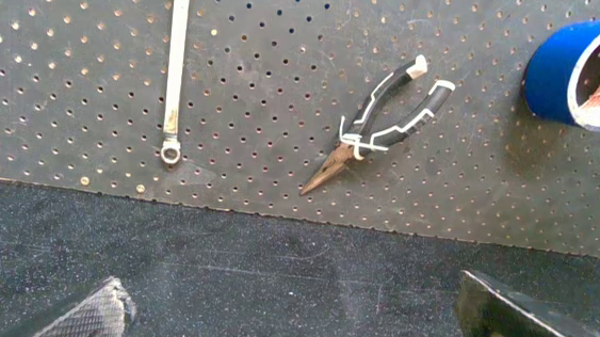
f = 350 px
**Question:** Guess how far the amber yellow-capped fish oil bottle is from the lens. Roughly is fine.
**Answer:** amber yellow-capped fish oil bottle not visible

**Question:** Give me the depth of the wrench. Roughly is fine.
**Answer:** 11 inches

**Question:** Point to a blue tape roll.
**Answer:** [577, 71]

